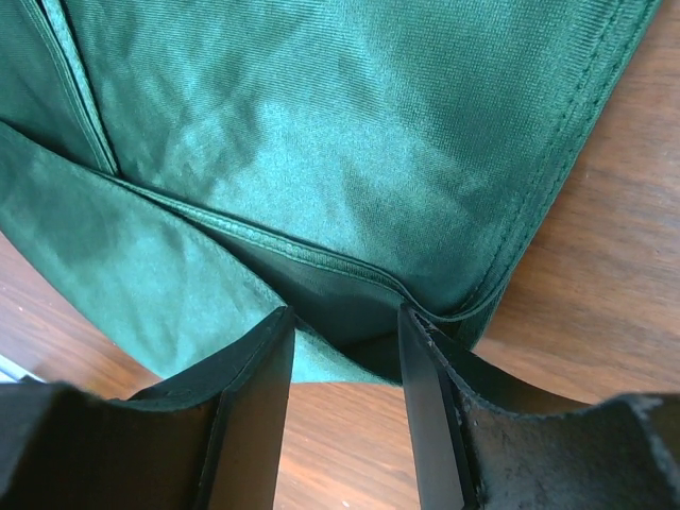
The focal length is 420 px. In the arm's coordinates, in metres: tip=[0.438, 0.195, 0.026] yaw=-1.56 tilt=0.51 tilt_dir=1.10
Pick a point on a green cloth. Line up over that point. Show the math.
Green cloth: pixel (218, 162)
Where the gripper would land: (353, 299)
Offset right in the picture ≈ -0.054 m
Offset up in the picture ≈ 0.044 m
Picture right, in the arm's axes = (cos(yaw), sin(yaw)) = (cos(-1.56), sin(-1.56)) = (0.011, -1.000)
Picture up, in the arm's axes = (-sin(yaw), cos(yaw)) = (1.000, 0.011)
Move = offset right * picture right + offset up * picture up = -0.054 * (0.011, -1.000) + 0.044 * (1.000, 0.011) = (0.043, 0.054) m
Goal = tip + move = (0.438, 0.195) + (0.043, 0.054) = (0.481, 0.249) m
Distance to move = sqrt(0.043^2 + 0.054^2) = 0.069 m
Lined up before moving (within 0.02 m)? 0.069 >= 0.02, so no
